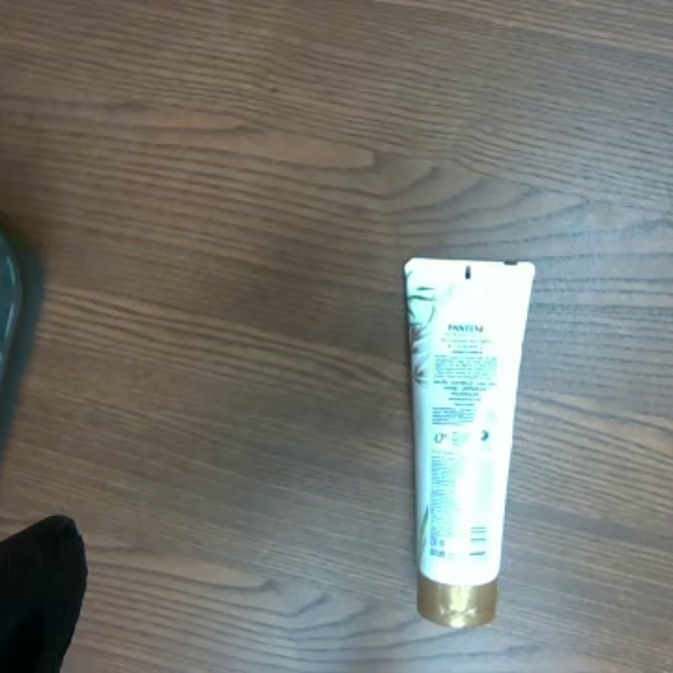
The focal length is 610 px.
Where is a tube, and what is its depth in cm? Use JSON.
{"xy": [464, 296], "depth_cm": 36.5}
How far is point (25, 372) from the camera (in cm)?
40.5
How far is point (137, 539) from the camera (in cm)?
41.0
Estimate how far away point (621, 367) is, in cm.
37.6
